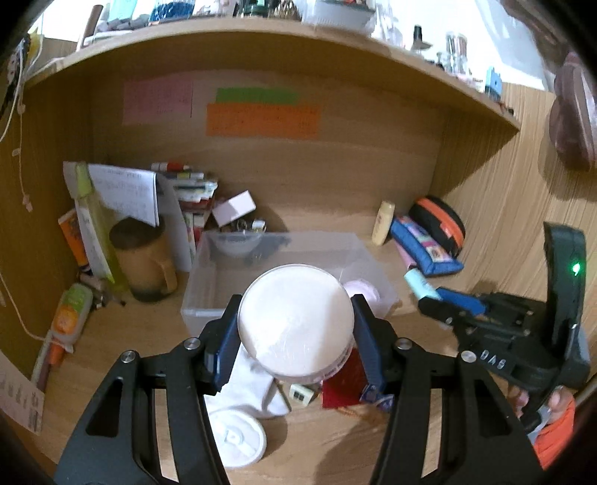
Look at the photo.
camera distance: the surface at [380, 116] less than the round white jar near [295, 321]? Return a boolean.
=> false
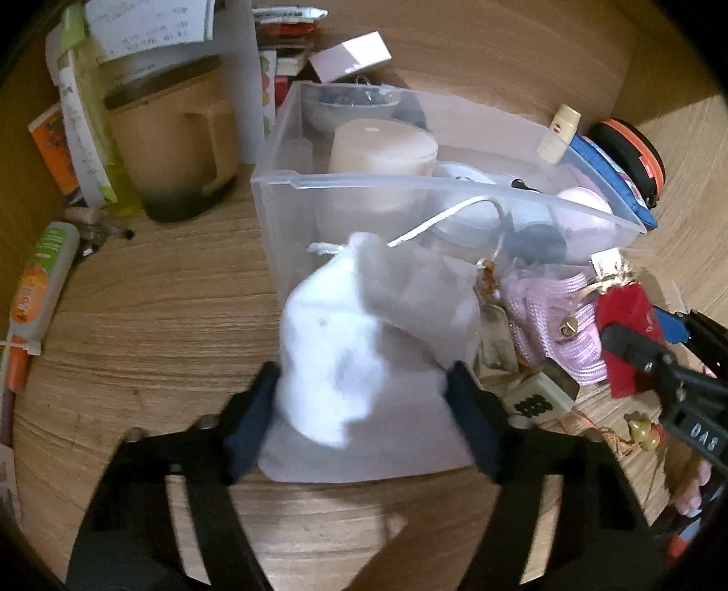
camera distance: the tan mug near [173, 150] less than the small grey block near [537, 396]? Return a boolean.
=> false
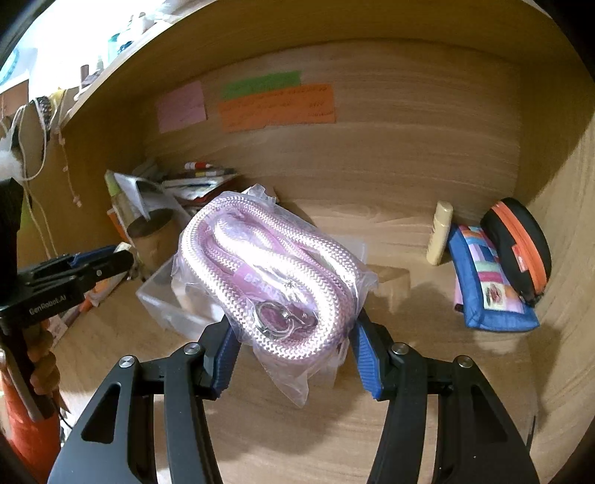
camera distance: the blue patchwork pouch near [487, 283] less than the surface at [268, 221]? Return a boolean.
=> false
